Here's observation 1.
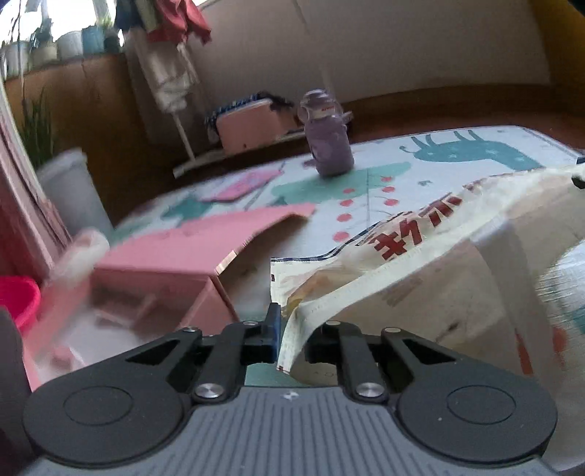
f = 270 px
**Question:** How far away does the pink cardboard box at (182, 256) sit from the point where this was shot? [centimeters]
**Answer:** 30.6 centimetres

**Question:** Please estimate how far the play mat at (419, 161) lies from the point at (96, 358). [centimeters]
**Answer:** 65.5 centimetres

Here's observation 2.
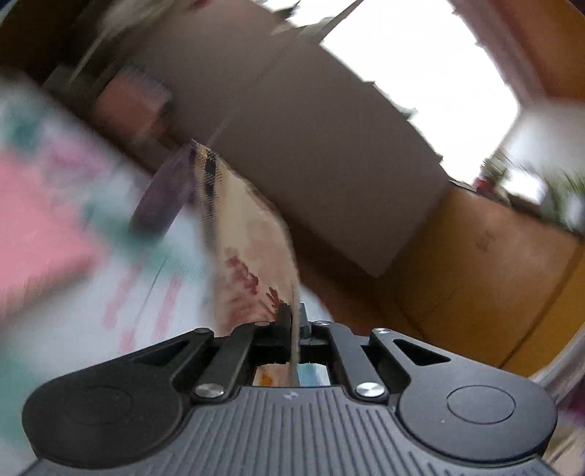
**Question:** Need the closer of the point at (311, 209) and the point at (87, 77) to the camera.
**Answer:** the point at (87, 77)

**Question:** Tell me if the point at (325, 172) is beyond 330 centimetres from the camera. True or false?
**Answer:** false

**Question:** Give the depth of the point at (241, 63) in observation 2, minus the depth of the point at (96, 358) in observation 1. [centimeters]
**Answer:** 94.5 centimetres

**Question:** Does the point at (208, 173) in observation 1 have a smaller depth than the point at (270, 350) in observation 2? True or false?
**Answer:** false

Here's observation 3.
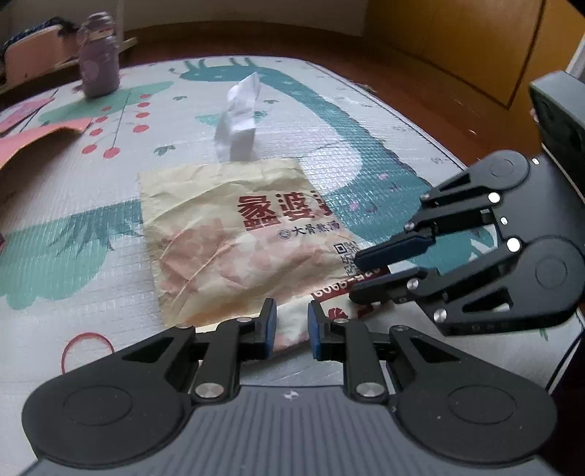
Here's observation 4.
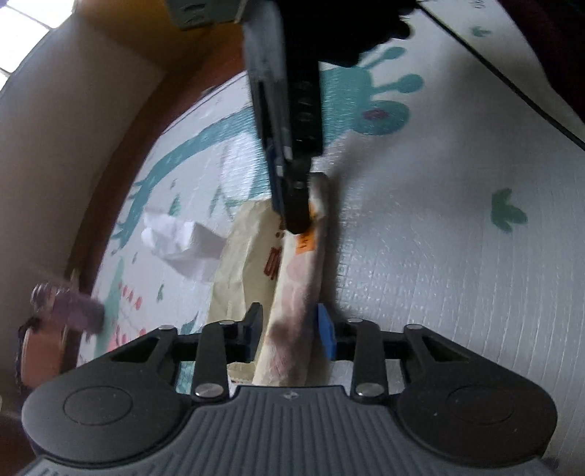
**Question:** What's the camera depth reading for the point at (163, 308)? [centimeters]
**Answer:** 31.4 centimetres

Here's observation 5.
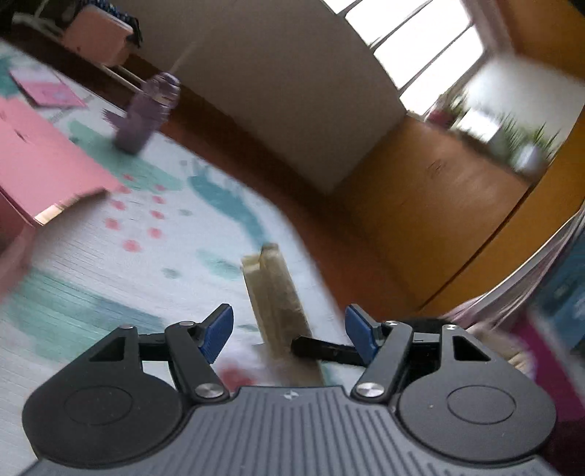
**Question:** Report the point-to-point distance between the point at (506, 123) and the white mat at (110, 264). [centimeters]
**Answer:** 187.5 centimetres

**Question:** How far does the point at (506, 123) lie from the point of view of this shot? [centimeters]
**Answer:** 112.4 centimetres

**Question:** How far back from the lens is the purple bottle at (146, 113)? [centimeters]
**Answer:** 46.6 centimetres

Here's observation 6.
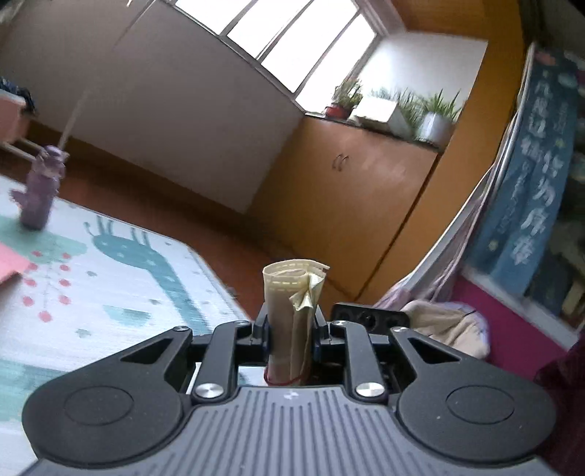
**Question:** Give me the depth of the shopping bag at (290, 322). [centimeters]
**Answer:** 10.7 centimetres

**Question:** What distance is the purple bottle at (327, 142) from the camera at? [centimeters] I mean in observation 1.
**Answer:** 52.9 centimetres

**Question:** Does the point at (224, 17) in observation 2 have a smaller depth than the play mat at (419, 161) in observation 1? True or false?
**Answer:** false

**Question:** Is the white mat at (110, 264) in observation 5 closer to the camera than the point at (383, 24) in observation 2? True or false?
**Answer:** true

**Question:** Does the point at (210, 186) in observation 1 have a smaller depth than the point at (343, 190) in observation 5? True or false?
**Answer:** true

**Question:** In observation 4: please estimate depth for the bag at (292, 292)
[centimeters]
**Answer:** 16.5 centimetres

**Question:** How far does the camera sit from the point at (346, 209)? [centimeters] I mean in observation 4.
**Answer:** 19.0 centimetres

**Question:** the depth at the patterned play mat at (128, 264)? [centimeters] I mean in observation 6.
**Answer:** 61.1 centimetres

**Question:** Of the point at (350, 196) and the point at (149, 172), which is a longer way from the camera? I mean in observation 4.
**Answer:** the point at (149, 172)

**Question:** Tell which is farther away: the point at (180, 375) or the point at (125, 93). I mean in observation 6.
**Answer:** the point at (125, 93)

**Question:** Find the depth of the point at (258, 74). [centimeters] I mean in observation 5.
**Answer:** 129.5 centimetres

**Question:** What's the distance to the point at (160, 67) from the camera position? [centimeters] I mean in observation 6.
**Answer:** 115.3 centimetres

